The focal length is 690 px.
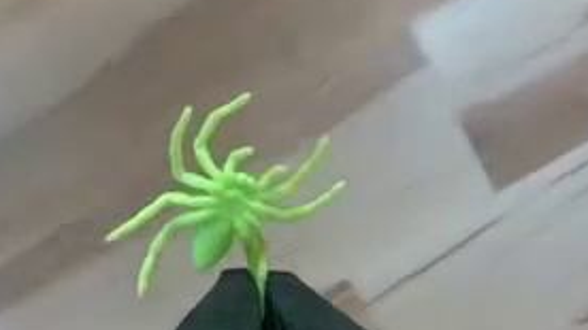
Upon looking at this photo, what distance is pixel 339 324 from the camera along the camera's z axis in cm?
8.5

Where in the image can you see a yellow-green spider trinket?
[229, 199]

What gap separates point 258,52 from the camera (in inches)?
6.25

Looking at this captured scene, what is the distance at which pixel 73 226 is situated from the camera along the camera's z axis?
0.15m

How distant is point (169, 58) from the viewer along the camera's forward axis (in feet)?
0.51

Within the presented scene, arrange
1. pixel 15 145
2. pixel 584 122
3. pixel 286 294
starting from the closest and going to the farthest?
pixel 286 294 < pixel 15 145 < pixel 584 122

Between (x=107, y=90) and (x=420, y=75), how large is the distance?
0.07m

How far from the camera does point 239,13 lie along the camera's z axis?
0.518 feet

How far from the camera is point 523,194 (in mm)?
170

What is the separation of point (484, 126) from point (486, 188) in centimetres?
1.4

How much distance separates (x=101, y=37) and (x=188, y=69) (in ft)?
0.07

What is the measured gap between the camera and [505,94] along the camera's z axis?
16.9cm

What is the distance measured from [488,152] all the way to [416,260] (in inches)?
1.20

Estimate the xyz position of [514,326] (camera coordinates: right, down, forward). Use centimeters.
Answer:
(5.1, 3.9, 17.1)

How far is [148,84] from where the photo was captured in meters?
0.15

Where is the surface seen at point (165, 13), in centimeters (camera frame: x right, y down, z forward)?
(-3.0, -3.4, 15.5)

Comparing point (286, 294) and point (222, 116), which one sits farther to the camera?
point (222, 116)
